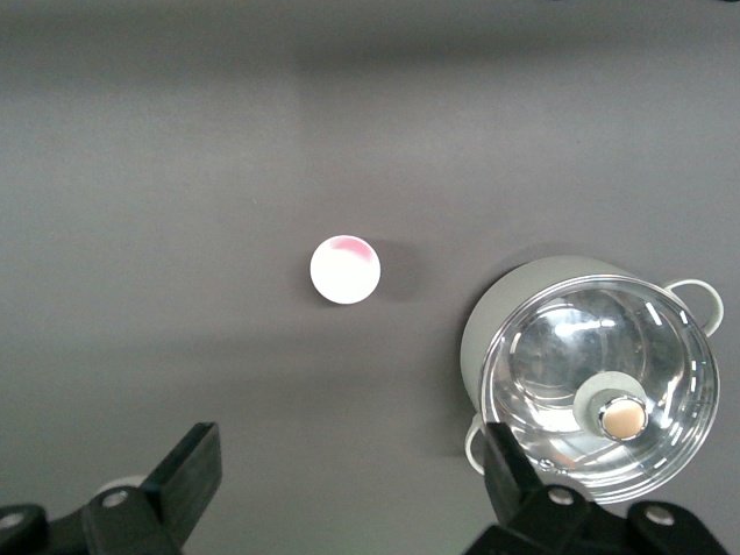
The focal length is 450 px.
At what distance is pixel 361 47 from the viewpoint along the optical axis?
53.2 centimetres

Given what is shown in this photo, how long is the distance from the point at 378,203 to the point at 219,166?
0.204 m

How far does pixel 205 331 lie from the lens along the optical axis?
1.961 ft

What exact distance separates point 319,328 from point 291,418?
0.438 feet

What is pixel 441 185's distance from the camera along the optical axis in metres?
0.556

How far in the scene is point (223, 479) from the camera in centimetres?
63.2

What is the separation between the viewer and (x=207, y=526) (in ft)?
2.118

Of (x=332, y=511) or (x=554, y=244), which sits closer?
(x=554, y=244)

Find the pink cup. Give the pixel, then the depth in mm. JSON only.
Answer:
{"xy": [344, 270], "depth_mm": 530}

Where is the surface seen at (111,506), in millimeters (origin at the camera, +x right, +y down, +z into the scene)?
(-60, 54, 104)

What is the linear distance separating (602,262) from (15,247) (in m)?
0.757

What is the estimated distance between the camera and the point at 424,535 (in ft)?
2.092

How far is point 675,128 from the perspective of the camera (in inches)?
21.01

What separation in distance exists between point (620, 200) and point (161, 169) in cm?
57.3

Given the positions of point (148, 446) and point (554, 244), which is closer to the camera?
point (554, 244)

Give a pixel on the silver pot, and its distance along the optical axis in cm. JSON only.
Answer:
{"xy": [492, 314], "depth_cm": 49.6}

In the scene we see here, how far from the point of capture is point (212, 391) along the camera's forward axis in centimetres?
61.2

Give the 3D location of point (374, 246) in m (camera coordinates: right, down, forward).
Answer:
(0.005, -0.040, 0.572)

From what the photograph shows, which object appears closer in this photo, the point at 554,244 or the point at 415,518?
the point at 554,244
